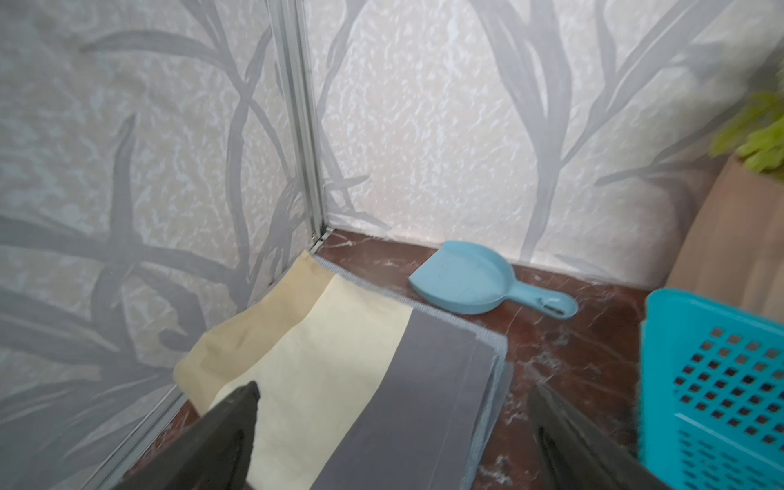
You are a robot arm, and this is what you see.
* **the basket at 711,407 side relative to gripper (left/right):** right
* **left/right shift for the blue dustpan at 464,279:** right 10.8 cm
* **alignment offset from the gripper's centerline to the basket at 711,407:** right 28.7 cm, down 14.4 cm
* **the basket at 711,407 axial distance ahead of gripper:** 9.3 cm
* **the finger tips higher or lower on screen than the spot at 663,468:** higher
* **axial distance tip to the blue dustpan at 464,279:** 27.3 cm
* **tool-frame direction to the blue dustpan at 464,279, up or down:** down
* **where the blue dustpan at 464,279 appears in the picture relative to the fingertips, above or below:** above
